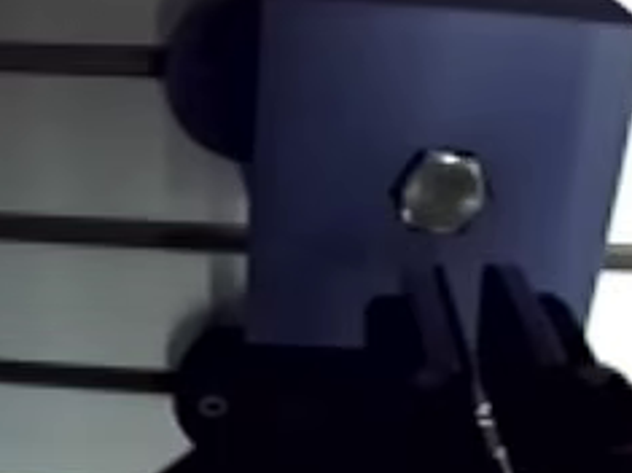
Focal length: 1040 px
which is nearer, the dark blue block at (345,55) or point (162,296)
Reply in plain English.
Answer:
Between the dark blue block at (345,55) and point (162,296), the lens is nearest to the dark blue block at (345,55).
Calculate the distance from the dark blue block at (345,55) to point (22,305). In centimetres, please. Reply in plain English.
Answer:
The direct distance between the dark blue block at (345,55) and point (22,305) works out to 14.8 centimetres.
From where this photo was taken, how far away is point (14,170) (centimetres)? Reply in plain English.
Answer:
The estimated depth of point (14,170) from the camera is 27.2 centimetres.
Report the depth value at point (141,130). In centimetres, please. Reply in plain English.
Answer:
The distance between the lens and point (141,130) is 26.9 centimetres.
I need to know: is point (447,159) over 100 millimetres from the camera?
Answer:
Yes
